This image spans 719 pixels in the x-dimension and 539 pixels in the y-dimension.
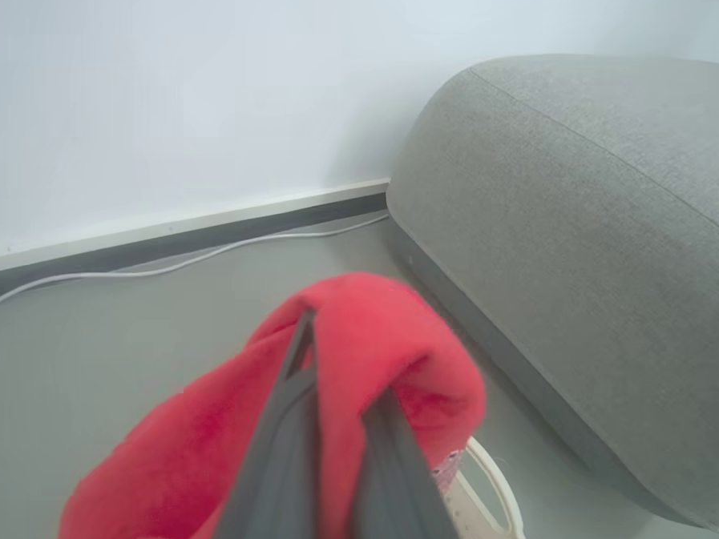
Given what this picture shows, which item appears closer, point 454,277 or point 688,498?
point 688,498

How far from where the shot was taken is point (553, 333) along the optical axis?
1.379 feet

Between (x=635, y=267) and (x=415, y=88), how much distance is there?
0.45 metres

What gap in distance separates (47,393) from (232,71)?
1.446ft

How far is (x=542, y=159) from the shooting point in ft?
1.33

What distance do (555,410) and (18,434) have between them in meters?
0.60

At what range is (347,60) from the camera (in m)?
0.55

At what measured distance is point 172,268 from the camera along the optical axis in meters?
0.58

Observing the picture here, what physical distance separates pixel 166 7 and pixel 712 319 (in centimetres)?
57.3

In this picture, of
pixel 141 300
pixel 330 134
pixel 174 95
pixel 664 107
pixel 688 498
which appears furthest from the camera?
pixel 330 134

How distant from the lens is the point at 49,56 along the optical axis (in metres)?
0.37

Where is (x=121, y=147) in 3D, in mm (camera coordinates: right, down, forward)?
(-291, -150, 466)

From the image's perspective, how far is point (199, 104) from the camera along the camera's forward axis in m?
0.48

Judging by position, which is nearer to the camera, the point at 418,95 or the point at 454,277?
the point at 454,277

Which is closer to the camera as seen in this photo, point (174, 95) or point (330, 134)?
point (174, 95)

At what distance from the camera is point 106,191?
19.43 inches

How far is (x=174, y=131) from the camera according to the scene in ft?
1.60

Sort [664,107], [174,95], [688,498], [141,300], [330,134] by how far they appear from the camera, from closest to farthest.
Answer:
[688,498] → [664,107] → [174,95] → [141,300] → [330,134]

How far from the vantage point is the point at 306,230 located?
2.346 feet

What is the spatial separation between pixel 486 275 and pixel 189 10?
17.40 inches

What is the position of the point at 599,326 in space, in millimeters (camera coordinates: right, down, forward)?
(229, 54, 377)

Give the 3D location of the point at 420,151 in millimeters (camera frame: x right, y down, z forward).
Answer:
(82, -157, 534)

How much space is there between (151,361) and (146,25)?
1.250ft
